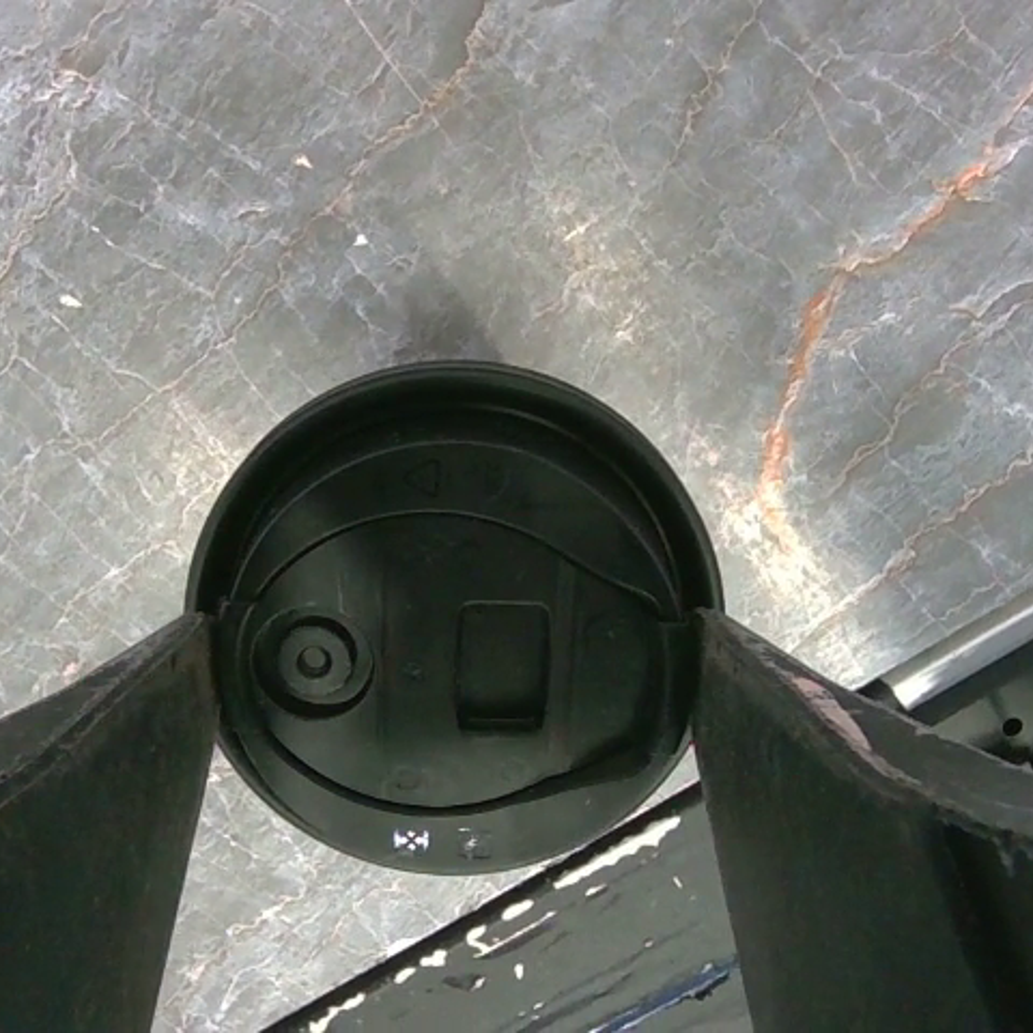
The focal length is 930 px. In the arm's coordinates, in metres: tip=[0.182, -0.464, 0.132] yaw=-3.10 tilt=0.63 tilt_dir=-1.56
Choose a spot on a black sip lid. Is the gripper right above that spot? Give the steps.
Black sip lid: at (450, 575)
Where the gripper would land: (450, 635)
Offset right in the picture ≈ -0.001 m
Offset up in the picture ≈ 0.012 m
Picture right, in the arm's axes = (cos(yaw), sin(yaw)) = (cos(-3.10), sin(-3.10)) = (-0.999, -0.042)
Picture up, in the arm's axes = (-sin(yaw), cos(yaw)) = (0.042, -0.999)
Move = offset right × picture right + offset up × picture up = -0.001 × (-0.999, -0.042) + 0.012 × (0.042, -0.999) = (0.002, -0.012) m
New position = tip + move = (0.182, -0.464) + (0.002, -0.012) = (0.184, -0.476) m
Length of the move = √(0.002² + (-0.012)²) = 0.012 m
Lined up (within 0.02 m)? 0.012 < 0.02, so yes
